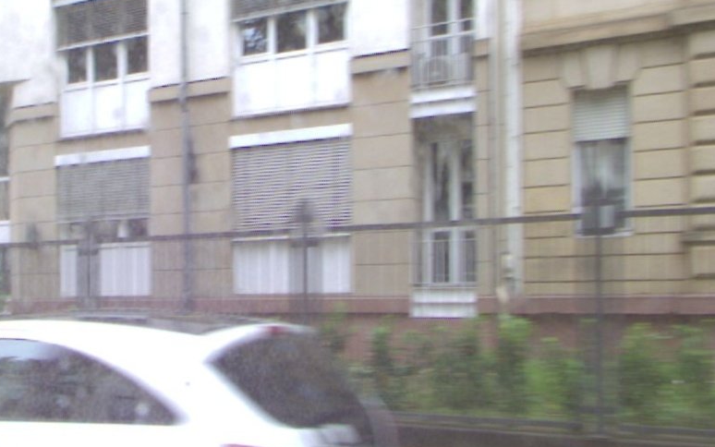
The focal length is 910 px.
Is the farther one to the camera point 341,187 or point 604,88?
point 341,187

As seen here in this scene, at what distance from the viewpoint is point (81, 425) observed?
12.5ft

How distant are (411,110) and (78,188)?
642cm

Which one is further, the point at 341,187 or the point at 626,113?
the point at 341,187

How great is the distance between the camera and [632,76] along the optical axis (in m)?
13.7

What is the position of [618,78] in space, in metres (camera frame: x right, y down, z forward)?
(3.44, -1.89, 13.75)

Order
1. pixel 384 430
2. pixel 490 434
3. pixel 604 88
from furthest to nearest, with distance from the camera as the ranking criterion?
1. pixel 604 88
2. pixel 490 434
3. pixel 384 430

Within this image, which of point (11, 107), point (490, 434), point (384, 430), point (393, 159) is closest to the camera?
point (384, 430)

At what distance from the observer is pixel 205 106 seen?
622 inches

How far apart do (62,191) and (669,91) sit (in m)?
10.2

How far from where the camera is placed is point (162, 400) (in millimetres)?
3738

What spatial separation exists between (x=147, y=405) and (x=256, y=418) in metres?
0.53

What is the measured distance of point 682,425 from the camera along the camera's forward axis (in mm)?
9131

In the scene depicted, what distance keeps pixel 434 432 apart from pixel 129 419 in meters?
4.65

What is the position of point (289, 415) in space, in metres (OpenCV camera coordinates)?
(-0.30, 0.80, 3.93)

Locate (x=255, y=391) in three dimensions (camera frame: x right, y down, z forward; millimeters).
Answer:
(-414, 653, 3653)

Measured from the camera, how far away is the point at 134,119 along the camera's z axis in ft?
54.1

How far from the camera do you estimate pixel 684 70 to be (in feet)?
44.2

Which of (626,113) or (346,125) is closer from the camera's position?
(626,113)

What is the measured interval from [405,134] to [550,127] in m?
2.07

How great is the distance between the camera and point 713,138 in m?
13.1

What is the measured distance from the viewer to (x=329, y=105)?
1525 centimetres

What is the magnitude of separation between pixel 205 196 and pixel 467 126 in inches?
174
